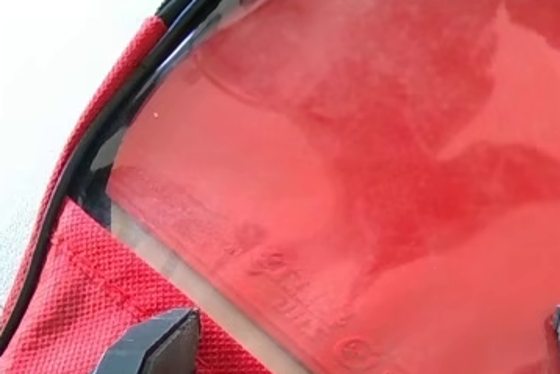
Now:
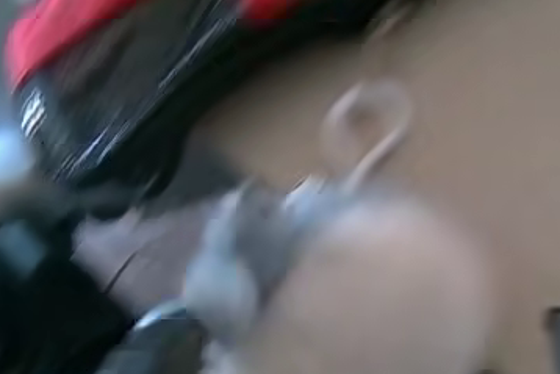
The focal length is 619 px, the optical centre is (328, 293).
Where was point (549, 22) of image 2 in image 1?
out of view
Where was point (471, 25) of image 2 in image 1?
out of view
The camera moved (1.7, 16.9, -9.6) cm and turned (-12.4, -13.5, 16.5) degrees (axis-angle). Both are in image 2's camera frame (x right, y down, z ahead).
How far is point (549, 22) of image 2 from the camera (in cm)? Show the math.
Match in image 1: out of view, so can't triangulate
Depth ≈ 19.2 cm
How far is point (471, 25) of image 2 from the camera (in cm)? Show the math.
Match in image 1: out of view, so can't triangulate
Depth ≈ 20.5 cm
